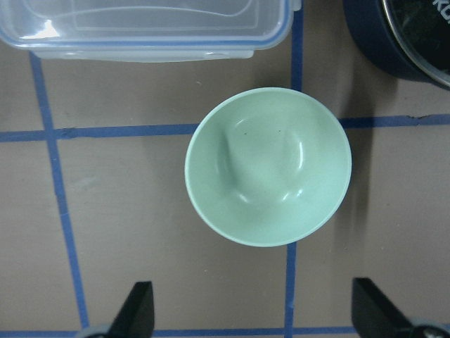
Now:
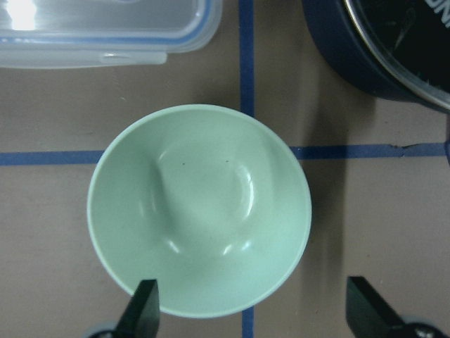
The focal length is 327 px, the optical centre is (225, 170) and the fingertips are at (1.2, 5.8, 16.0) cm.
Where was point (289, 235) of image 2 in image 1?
[331, 185]
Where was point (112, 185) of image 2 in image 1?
[201, 150]
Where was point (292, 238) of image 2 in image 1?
[334, 188]
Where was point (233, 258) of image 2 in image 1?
[284, 205]
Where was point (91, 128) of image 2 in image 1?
[172, 107]
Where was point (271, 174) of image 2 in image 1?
[317, 139]
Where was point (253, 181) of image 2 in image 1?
[301, 145]
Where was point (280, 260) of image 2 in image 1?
[324, 205]
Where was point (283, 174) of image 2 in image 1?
[328, 139]
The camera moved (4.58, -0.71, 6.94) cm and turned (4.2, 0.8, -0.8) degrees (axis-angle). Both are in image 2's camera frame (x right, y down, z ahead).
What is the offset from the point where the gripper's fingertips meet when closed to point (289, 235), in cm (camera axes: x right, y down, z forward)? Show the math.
In image 1: (331, 185)
Lens distortion: small
With the camera's turn undone = (331, 185) rotated by (-4.2, -0.8, 0.8) degrees = (326, 210)
Disparity in x = 326 − 289 = 37 px
Pixels from centre = 326 − 225 = 101 px
Depth = (focal length × move right − pixels from centre × move ahead) ÷ disparity = (327 × 4.58 − 101 × 6.94) ÷ 37 = (1497.66 − 700.94) ÷ 37 = 796.72 ÷ 37 = 21.5 cm
Right of the camera = (x − centre x) × depth ÷ focal length = (289 − 225) × 21.5 ÷ 327 = 4.2 cm
Down from the camera = (y − centre y) × depth ÷ focal length = (235 − 170) × 21.5 ÷ 327 = 4.3 cm
From the fingertips = (right, down, depth) − fingertips = (4.2, 4.3, 21.5) − (1.2, 5.8, 16.0) = (3.0, -1.5, 5.5) cm
Between the fingers? no
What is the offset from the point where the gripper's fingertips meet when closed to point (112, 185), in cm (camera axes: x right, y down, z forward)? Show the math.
In image 1: (201, 150)
Lens distortion: small
With the camera's turn undone = (201, 150) rotated by (-4.2, -0.8, 0.8) degrees = (197, 174)
Disparity in x = 197 − 112 = 85 px
Pixels from centre = 197 − 225 = -28 px
Depth = (focal length × move right − pixels from centre × move ahead) ÷ disparity = (327 × 4.58 − (-28) × 6.94) ÷ 85 = (1497.66 − (-194.32)) ÷ 85 = 1691.98 ÷ 85 = 19.9 cm
Right of the camera = (x − centre x) × depth ÷ focal length = (112 − 225) × 19.9 ÷ 327 = -6.9 cm
Down from the camera = (y − centre y) × depth ÷ focal length = (185 − 170) × 19.9 ÷ 327 = 0.9 cm
From the fingertips = (right, down, depth) − fingertips = (-6.9, 0.9, 19.9) − (1.2, 5.8, 16.0) = (-8.1, -4.9, 3.9) cm
Between the fingers? no
